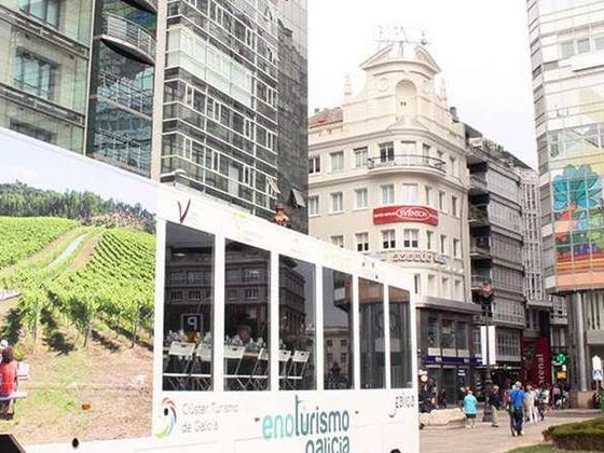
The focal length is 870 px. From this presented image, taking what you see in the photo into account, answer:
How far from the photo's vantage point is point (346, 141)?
64.9 m

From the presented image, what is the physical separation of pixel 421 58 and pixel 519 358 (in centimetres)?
2809

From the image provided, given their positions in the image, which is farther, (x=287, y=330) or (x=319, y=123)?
(x=319, y=123)

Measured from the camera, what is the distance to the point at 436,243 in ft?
208

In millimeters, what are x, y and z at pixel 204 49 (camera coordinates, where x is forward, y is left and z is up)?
(45662, 5123, 9315)

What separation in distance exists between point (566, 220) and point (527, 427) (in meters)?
25.8

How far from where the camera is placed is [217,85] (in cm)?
4655

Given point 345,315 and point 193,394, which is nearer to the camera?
point 193,394

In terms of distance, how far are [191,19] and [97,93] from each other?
9.28 meters

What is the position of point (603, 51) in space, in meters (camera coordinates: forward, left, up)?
(59.04, -20.53, 11.94)

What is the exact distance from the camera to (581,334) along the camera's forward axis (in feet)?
193

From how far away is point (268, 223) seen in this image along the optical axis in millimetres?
10566

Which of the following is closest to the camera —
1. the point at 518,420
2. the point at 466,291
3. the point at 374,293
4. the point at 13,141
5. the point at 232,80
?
the point at 13,141

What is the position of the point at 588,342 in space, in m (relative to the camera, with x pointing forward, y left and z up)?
(58.88, -19.38, -7.85)

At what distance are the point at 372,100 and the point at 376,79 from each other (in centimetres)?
181

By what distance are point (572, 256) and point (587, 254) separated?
1.02 meters

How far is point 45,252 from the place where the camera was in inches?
278

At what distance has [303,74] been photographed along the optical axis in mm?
59145

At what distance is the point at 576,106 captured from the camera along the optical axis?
2339 inches

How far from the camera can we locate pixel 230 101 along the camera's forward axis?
47711 millimetres

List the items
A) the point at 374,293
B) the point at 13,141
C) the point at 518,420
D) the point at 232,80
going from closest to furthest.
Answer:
the point at 13,141 → the point at 374,293 → the point at 518,420 → the point at 232,80

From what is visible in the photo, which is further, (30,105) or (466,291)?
(466,291)

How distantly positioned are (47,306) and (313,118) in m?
67.3
